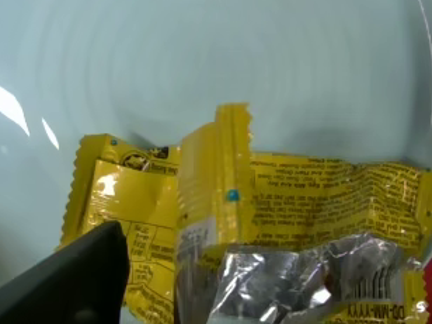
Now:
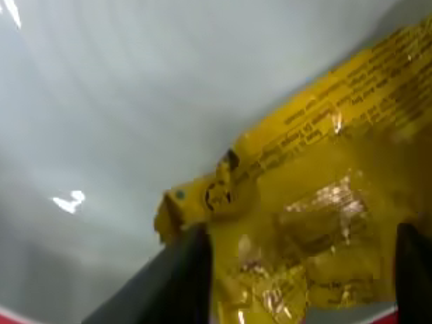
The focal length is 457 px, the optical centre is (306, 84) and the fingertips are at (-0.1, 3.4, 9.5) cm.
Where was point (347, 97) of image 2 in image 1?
[268, 176]
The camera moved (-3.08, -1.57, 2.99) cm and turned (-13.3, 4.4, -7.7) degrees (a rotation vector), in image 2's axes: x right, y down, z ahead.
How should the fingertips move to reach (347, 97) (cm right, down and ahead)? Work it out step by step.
In image 1: (268, 176)
Lens distortion: small
With the camera's turn undone = (268, 176) rotated by (13.3, -4.4, 7.7) degrees = (228, 61)
Parallax in x = 228 - 347 = -119 px
Pixels from centre = 228 - 306 = -78 px
Depth = (focal length · move right - pixels from centre · move ahead) / parallax = (457 · (-3.08) - (-78) · 2.99) / (-119) = (-1407.56 - (-233.22)) / (-119) = -1174.34 / (-119) = 9.9 cm
Right of the camera = (x - centre x) · depth / focal length = (347 - 306) · 9.9 / 457 = 0.9 cm
Down from the camera = (y - centre y) · depth / focal length = (97 - 84) · 9.9 / 457 = 0.3 cm
Offset = (right, down, depth) - fingertips = (0.9, 0.3, 9.9) - (-0.1, 3.4, 9.5) = (1.0, -3.1, 0.4) cm
If I closed now, would that point be between the fingertips? no
